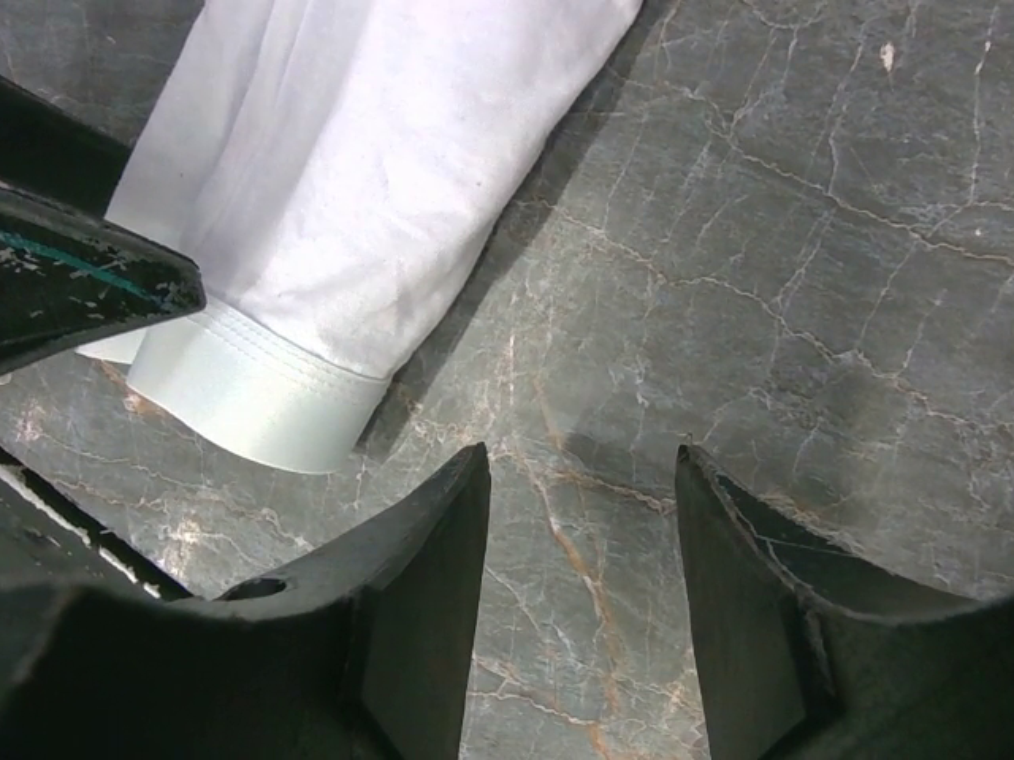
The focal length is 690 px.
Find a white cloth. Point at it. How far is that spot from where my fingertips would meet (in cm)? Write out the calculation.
Where the fingertips would meet: pixel (581, 459), depth ≈ 15.0 cm
White cloth: pixel (357, 114), depth ≈ 16.0 cm
Ahead = object depth - fingertip depth = 16.0 - 15.0 = 1.0 cm
Right of the fingertips ≈ -5.3 cm
Down from the fingertips ≈ -8.0 cm
Distance = √(ahead² + right² + down²) = √(1.0² + (-5.3)² + (-8.0)²) = 9.6 cm
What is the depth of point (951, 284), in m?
0.15
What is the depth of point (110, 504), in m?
0.22
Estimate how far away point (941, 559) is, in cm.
15.8
